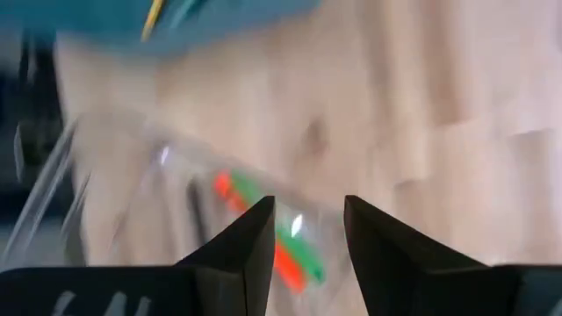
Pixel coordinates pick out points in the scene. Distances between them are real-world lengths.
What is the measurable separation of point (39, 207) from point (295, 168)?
0.266 m

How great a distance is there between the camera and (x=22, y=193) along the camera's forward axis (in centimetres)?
28.7

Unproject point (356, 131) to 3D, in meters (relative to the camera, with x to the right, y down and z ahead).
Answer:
(0.070, -0.027, 0.284)

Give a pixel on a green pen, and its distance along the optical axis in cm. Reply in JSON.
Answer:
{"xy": [294, 241], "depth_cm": 29.3}

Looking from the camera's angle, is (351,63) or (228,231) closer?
(228,231)

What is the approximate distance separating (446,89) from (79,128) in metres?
0.373

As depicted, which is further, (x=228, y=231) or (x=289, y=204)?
(x=289, y=204)

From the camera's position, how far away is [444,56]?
0.918ft

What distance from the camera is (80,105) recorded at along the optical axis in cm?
29.0

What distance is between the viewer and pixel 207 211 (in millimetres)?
289

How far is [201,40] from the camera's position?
0.934 feet

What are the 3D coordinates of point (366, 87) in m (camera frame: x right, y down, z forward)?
(0.080, -0.071, 0.283)

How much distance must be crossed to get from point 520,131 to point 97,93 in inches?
16.80

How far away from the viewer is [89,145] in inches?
11.43

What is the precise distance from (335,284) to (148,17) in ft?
1.093

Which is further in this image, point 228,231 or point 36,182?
point 36,182

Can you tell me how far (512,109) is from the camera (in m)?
0.279

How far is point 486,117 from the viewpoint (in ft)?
0.918
